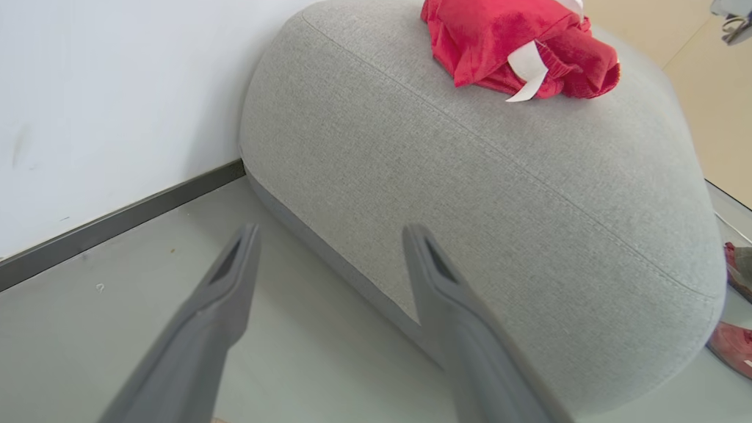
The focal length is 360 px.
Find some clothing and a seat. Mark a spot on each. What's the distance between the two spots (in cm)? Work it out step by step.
Clothing: pixel (508, 40), depth ≈ 31.4 cm
Seat: pixel (493, 186), depth ≈ 32.4 cm
Gap across the image ≈ 13.1 cm
Depth gap = 32.4 − 31.4 = 1.0 cm
Distance = √(gap across the image² + depth gap²) = √(13.1² + 1.0²) = 13.1 cm
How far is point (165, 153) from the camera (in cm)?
47.7
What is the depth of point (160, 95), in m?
0.410
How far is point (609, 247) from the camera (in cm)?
29.5
